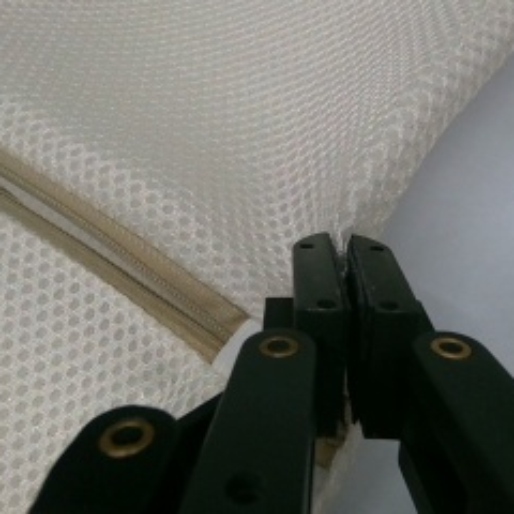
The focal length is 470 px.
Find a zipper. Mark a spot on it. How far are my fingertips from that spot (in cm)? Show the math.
Where the fingertips would meet: pixel (333, 283), depth ≈ 11.2 cm
Zipper: pixel (58, 243), depth ≈ 11.0 cm
Ahead = object depth - fingertip depth = 11.0 - 11.2 = -0.2 cm
Right of the fingertips ≈ -6.5 cm
Down from the fingertips ≈ -1.0 cm
Distance = √(ahead² + right² + down²) = √((-0.2)² + (-6.5)² + (-1.0)²) = 6.6 cm
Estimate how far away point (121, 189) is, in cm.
11.1
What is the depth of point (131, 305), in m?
0.101
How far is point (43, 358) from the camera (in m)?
0.098
